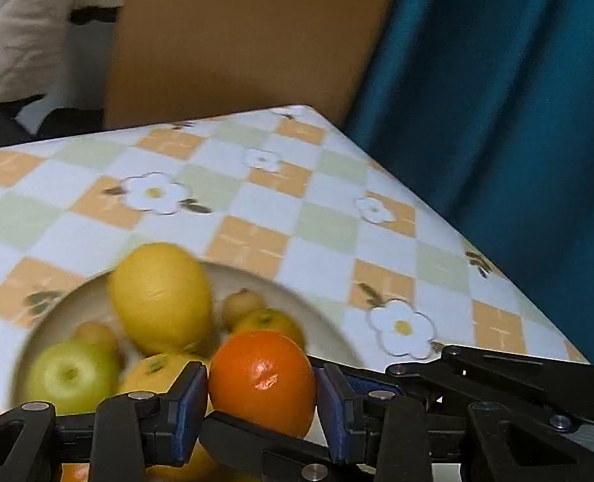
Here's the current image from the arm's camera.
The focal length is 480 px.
Between the small orange seen at x=263, y=380 and the teal curtain seen at x=592, y=82, how much farther out is the latter? around 273 mm
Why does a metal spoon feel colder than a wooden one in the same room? Metal conducts heat away from your hand faster than wood does.
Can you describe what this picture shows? A black gripper holds an orange fruit over a bowl of fruit on a checked, flowered tablecloth, with a teal curtain to the right.
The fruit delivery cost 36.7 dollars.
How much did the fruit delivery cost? 36.7 dollars
Who's farther from the camera here, the green apple seen at x=71, y=375 or the lemon seen at x=162, y=295? the lemon
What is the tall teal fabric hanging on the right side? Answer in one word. Curtain
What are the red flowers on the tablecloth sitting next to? The flowers are white, not red.
How much distance separates the camera from the spot at pixel x=428, y=344? around 336 mm
